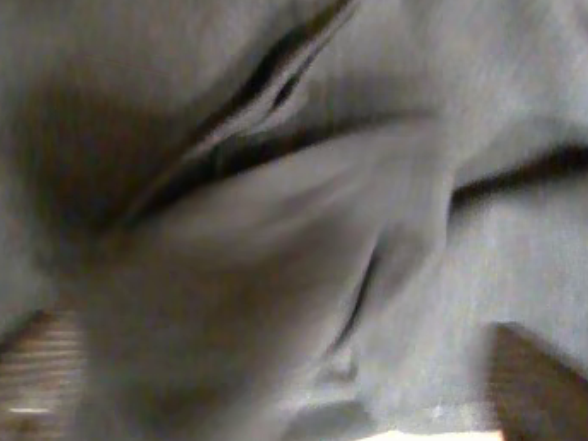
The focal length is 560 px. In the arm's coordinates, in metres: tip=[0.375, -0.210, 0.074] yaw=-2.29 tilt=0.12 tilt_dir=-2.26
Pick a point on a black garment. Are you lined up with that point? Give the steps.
Black garment: at (212, 84)
Where the gripper would land: (249, 154)
Error right in the image ≈ -0.009 m
Error up in the image ≈ 0.020 m
Image right, in the arm's axes = (cos(yaw), sin(yaw)) = (cos(-2.29), sin(-2.29)) = (-0.659, -0.752)
Image up, in the arm's axes = (-sin(yaw), cos(yaw)) = (0.752, -0.659)
Move = error right × image right + error up × image up = -0.009 × (-0.659, -0.752) + 0.020 × (0.752, -0.659) = (0.021, -0.006) m
New position = tip + move = (0.375, -0.210) + (0.021, -0.006) = (0.396, -0.216) m
Length of the move = √(0.021² + (-0.006)²) = 0.022 m
Lined up (within 0.02 m)? 0.022 ≥ 0.02, so no
